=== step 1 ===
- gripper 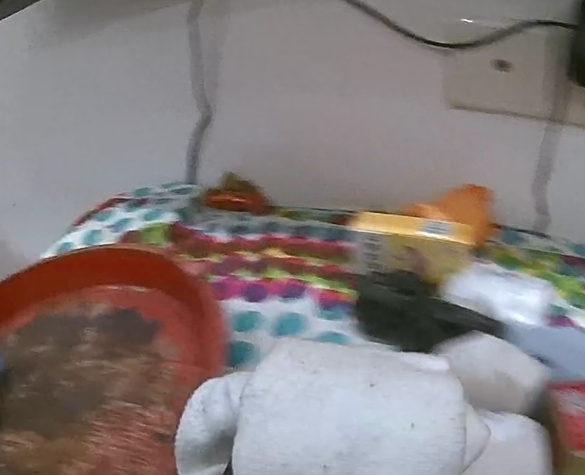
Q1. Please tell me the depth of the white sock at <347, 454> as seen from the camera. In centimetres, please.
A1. 7.8 centimetres

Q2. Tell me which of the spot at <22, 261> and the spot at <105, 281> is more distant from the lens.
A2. The spot at <22, 261>

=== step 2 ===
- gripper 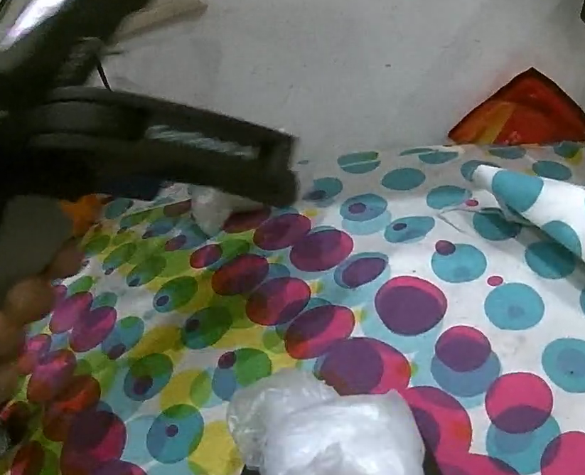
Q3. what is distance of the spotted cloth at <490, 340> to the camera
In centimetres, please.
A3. 14.2 centimetres

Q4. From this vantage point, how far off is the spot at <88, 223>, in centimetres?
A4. 30.3 centimetres

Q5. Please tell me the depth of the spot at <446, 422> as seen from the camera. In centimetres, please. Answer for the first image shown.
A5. 7.9 centimetres

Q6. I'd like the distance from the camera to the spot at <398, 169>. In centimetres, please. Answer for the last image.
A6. 25.2 centimetres

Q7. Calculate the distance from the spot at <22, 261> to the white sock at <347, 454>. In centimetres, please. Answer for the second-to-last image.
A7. 92.5 centimetres

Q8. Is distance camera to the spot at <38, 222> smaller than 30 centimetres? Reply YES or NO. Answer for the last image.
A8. YES

